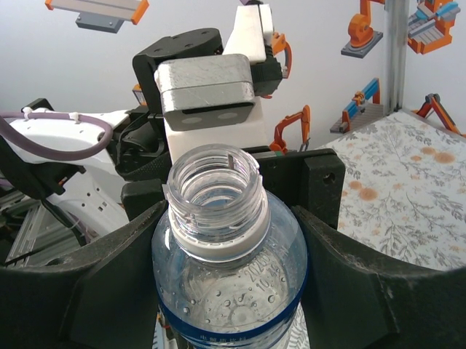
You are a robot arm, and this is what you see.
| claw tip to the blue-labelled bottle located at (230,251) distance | 5.4 cm |
